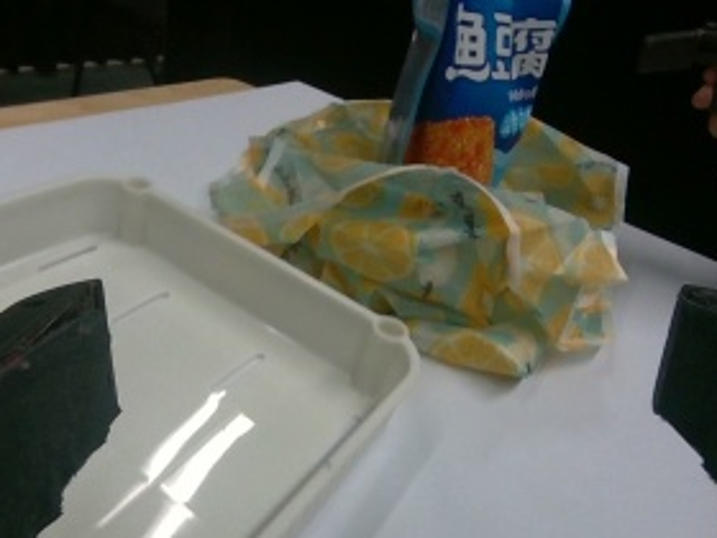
please estimate depth for the tray at (177, 362)
Round it.
About 25 centimetres.
Distance of the cloth at (431, 262) from camera < 20 centimetres? (Y/N)
N.
distance from camera to the surface at (569, 347)? Round it.
Maybe 31 centimetres.
i need the depth for the surface at (482, 114)
Round it.
Its depth is about 33 centimetres.
What's the depth of the surface at (300, 188) in this frame? Round it.
The camera is 31 centimetres from the surface at (300, 188).
